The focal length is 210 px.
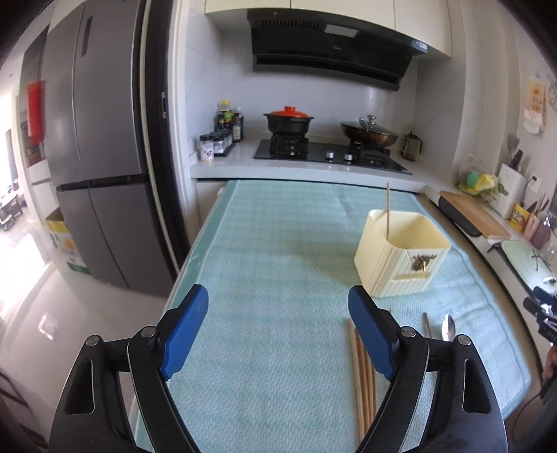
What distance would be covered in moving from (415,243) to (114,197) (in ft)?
3.799

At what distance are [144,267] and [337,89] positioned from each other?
1.540m

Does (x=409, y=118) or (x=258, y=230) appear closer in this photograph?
(x=258, y=230)

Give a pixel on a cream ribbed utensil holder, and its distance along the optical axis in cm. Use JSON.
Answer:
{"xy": [400, 256], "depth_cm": 31.1}

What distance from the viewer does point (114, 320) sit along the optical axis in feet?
3.253

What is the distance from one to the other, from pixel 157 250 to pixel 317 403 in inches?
38.94

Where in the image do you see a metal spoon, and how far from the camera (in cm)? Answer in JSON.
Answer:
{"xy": [447, 327], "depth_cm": 27.8}

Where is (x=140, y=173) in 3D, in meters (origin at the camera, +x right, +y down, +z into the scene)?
(-0.560, -0.238, 0.733)

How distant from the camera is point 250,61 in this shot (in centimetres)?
98.2

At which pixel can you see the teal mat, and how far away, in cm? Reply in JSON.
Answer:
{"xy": [279, 272], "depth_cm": 43.1}

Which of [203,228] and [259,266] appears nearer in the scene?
[259,266]

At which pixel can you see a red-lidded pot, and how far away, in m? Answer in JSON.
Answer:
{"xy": [289, 120], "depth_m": 0.898}

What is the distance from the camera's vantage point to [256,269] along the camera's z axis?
43.6 centimetres

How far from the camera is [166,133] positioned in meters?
0.635

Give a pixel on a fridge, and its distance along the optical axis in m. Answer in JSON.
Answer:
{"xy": [97, 168], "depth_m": 0.710}

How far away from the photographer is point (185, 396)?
0.213 meters

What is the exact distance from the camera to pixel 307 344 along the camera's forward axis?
302mm

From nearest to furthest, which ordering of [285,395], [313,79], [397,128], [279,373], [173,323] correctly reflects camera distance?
[173,323]
[285,395]
[279,373]
[313,79]
[397,128]

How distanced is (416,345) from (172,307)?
38.3cm

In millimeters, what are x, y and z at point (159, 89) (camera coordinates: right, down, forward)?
(-403, -485, 537)

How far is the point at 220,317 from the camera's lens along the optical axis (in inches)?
13.23

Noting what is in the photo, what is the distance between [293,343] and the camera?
0.996 ft
